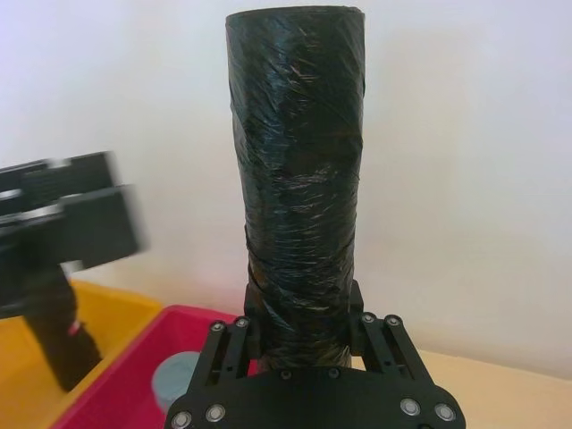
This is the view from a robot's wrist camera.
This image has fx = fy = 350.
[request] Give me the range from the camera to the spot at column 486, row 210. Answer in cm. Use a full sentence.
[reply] In this image, the depth of the spot at column 486, row 210 is roughly 29.4cm.
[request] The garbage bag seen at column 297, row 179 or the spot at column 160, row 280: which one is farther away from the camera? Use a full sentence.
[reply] When the garbage bag seen at column 297, row 179 and the spot at column 160, row 280 are compared by camera distance, the farther is the spot at column 160, row 280.
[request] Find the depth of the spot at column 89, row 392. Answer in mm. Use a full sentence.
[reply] In this image, the depth of the spot at column 89, row 392 is roughly 304mm.
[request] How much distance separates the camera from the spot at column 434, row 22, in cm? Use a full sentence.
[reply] In camera coordinates, the spot at column 434, row 22 has a depth of 25.5cm.
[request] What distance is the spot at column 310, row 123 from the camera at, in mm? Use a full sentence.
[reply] In this image, the depth of the spot at column 310, row 123 is roughly 105mm.
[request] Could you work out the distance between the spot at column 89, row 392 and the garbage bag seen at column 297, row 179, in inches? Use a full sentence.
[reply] As the crow flies, the spot at column 89, row 392 to the garbage bag seen at column 297, row 179 is 12.2in.
